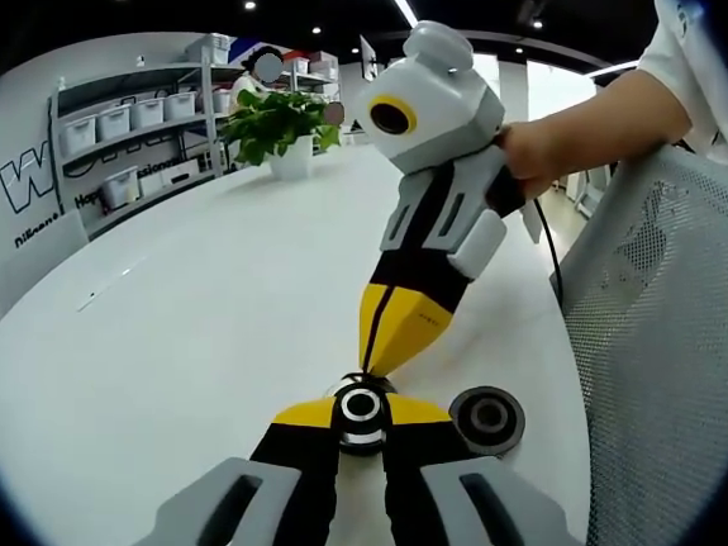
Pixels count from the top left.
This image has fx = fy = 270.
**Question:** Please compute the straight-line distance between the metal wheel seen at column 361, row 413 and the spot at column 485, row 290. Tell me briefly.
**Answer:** I'd say 6.3 inches.

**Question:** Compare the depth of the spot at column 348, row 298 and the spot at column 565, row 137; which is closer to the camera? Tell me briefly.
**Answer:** Should be the spot at column 565, row 137.

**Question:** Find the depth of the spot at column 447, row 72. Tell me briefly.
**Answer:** That's 4.1 inches.

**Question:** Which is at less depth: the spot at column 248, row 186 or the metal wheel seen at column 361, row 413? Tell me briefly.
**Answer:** Looks like the metal wheel seen at column 361, row 413.

